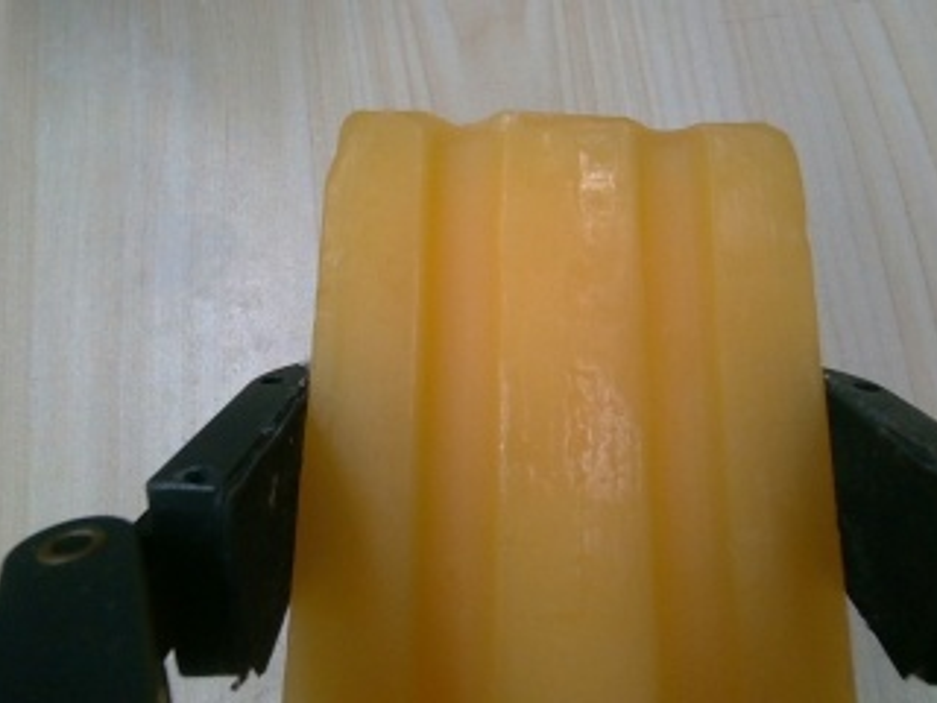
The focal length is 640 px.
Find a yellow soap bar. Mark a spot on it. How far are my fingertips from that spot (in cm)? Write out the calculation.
Where the fingertips would meet: at (544, 388), depth ≈ 11.2 cm
Yellow soap bar: at (569, 540), depth ≈ 7.4 cm
Forward = object depth − fingertip depth = 7.4 − 11.2 = -3.8 cm
Right of the fingertips ≈ 0.0 cm
Down from the fingertips ≈ 1.6 cm
Total distance = √(forward² + right² + down²) = √((-3.8)² + 0.0² + 1.6²) = 4.1 cm
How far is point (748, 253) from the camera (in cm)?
8.3
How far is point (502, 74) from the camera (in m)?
0.196
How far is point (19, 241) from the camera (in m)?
0.186
